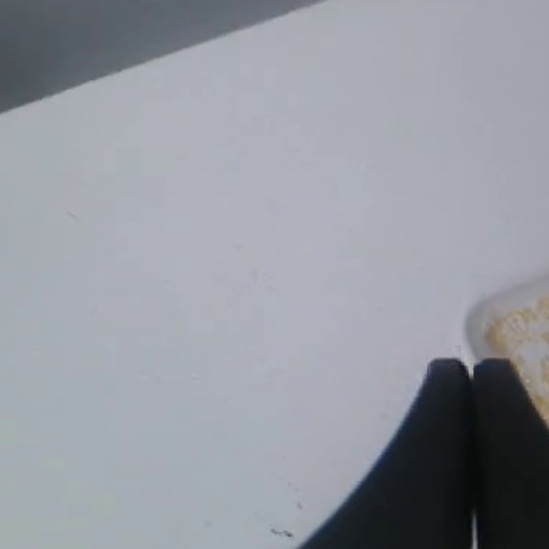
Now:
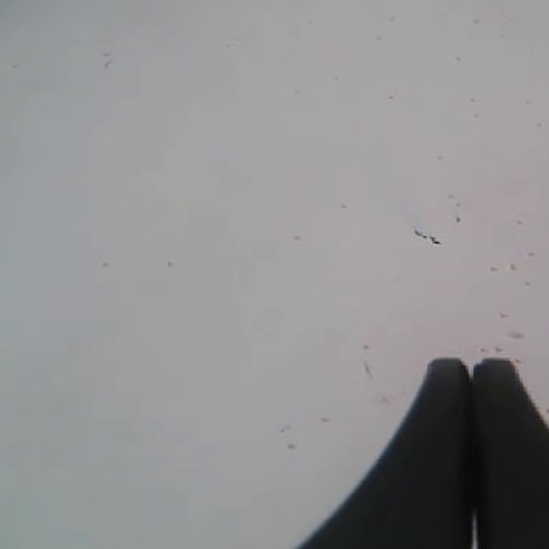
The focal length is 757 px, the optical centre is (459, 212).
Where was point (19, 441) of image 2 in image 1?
out of view
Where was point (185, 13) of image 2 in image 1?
out of view
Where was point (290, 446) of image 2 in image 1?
out of view
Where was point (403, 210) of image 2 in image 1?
[254, 511]
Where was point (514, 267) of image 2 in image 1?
hidden
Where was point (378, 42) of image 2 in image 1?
[179, 322]
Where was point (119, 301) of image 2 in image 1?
out of view
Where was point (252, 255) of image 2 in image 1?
out of view
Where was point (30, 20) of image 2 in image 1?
out of view
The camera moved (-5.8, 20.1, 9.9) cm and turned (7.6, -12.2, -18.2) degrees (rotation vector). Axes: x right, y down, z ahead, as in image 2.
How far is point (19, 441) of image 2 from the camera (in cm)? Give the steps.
In image 1: out of view, so can't triangulate
Depth by eye ≈ 27.0 cm
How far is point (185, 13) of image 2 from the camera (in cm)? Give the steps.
In image 1: out of view, so can't triangulate
Depth by eye ≈ 49.4 cm
